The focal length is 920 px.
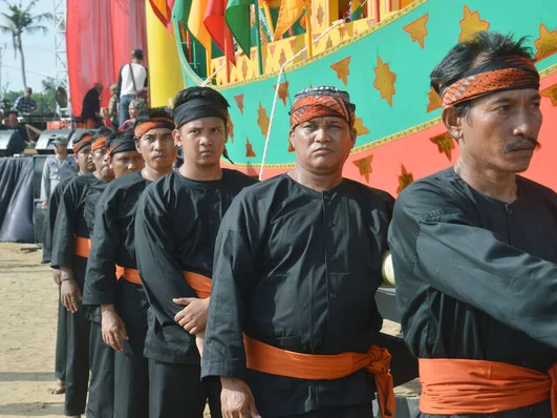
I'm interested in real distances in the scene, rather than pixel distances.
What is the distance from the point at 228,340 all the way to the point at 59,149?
10.8m

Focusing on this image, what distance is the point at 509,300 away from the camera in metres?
1.88

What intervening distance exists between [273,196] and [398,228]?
0.75 meters

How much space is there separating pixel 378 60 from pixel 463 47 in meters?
2.62

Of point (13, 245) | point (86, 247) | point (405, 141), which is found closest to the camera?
point (405, 141)

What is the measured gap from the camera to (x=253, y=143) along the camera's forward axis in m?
6.72

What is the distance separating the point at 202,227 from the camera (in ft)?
12.3

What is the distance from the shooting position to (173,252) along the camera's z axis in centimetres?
368

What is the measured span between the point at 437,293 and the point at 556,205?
388 mm

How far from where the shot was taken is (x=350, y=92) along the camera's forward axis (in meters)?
5.04

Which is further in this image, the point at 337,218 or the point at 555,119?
the point at 555,119

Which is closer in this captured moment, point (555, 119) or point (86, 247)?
point (555, 119)

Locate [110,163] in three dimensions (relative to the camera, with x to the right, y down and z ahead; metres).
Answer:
(-1.07, -0.29, 5.86)

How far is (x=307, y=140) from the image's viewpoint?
115 inches

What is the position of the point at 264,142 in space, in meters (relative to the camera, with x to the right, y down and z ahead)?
(-0.10, -0.47, 6.45)

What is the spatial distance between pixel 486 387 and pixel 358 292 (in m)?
0.82

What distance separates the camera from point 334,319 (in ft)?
9.04

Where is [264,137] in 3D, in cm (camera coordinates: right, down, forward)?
(-10, -50, 640)

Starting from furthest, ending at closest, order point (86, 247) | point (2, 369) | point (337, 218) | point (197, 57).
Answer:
point (197, 57) > point (2, 369) > point (86, 247) > point (337, 218)

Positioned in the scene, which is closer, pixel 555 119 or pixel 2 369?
pixel 555 119

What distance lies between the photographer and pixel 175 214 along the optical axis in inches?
147

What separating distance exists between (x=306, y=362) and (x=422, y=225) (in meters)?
0.84

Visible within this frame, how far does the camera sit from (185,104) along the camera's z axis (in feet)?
12.7
